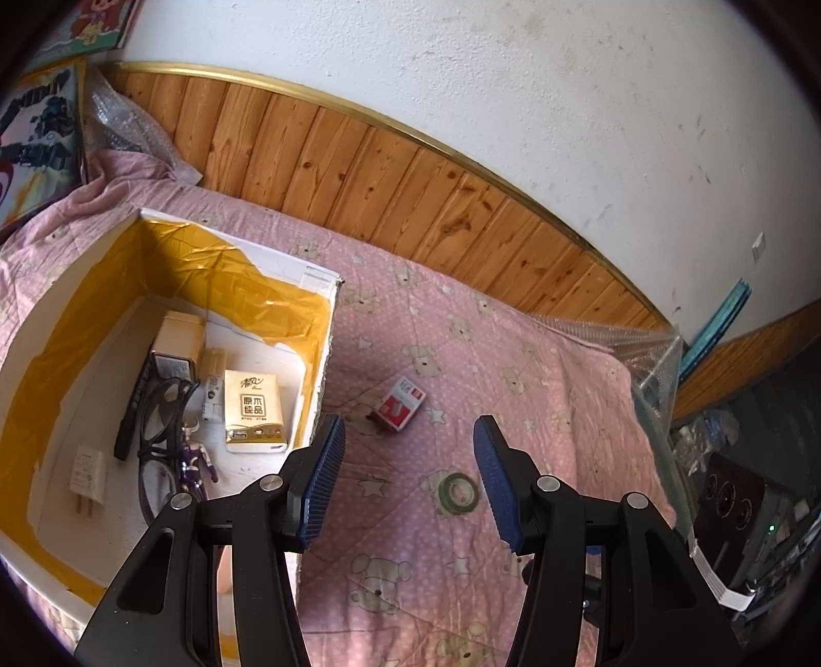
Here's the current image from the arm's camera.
> After applying np.flipud to the image, which would appear higher, the tissue pack or the wooden wall panelling?
The tissue pack.
> Is the cream-coloured box seen at (177, 341) more or less of a hazard to an arm working on the right side of the view than to one on the left?
Less.
> For the tissue pack and the wooden wall panelling to be equally far from the camera by moving only the wooden wall panelling, should the wooden wall panelling go away from the camera or toward the camera?
Toward the camera.
> When adding a border on one side to centre the cream-coloured box seen at (177, 341), which side gets the border, left or right?
Left.
